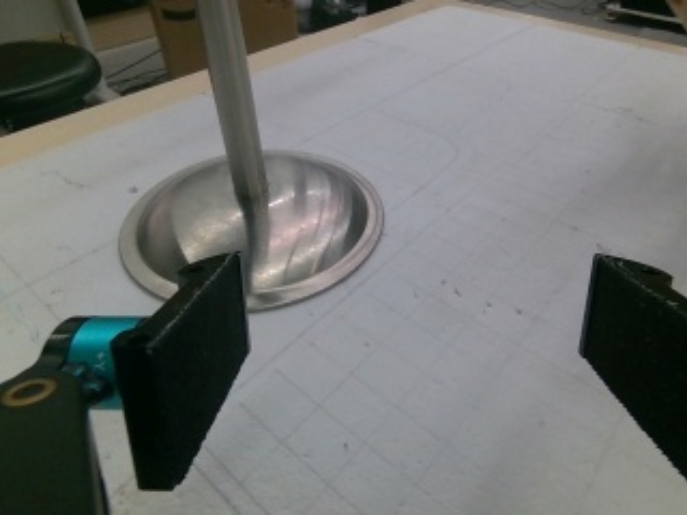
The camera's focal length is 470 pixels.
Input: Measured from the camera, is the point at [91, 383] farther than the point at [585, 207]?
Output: no
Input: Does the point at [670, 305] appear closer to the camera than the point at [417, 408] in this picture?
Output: yes
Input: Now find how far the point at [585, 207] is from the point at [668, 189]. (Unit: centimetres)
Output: 6.6
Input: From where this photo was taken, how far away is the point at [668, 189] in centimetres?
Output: 29.2
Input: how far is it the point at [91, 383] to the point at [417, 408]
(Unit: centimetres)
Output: 13.5
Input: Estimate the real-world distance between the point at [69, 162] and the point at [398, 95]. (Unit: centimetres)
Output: 25.9
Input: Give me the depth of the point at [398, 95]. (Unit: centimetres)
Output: 40.4
